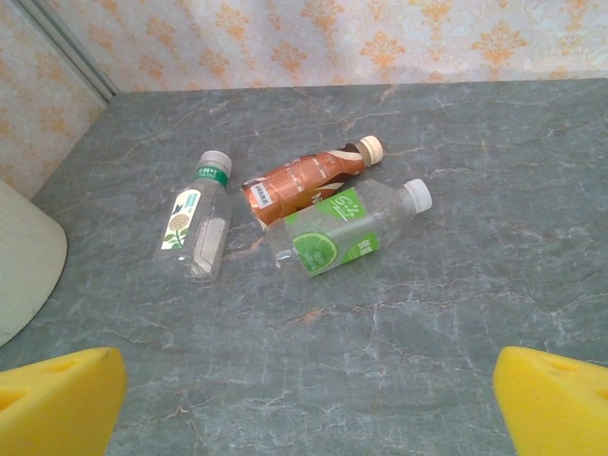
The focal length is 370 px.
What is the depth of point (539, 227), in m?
0.343
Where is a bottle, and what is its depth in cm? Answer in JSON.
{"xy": [302, 182], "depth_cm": 38.9}
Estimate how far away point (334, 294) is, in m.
0.365
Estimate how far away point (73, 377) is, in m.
0.075
